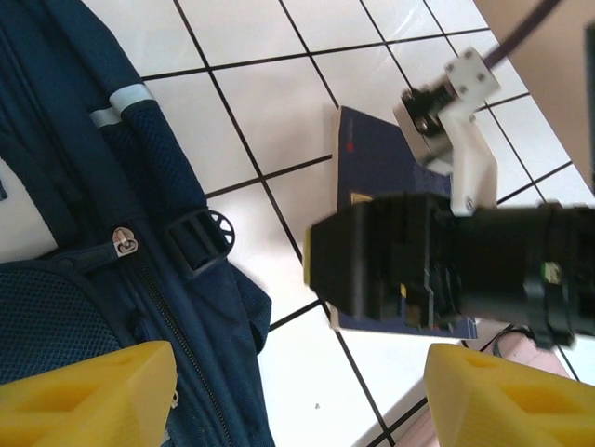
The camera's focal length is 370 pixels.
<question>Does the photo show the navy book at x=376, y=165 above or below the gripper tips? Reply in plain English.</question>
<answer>The navy book at x=376, y=165 appears above the gripper tips in the photo.</answer>
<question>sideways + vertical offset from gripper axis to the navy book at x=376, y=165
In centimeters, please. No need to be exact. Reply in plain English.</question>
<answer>The in-plane displacement from the gripper axis to the navy book at x=376, y=165 amounts to 7 cm to the right and 2 cm down.</answer>
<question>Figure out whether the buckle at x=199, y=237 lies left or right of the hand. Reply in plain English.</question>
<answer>The buckle at x=199, y=237 lies to the gripper's left.</answer>
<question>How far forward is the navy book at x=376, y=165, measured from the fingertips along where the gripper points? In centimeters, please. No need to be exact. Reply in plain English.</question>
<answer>The approach depth from the fingertips to the navy book at x=376, y=165 is about 24 cm.</answer>
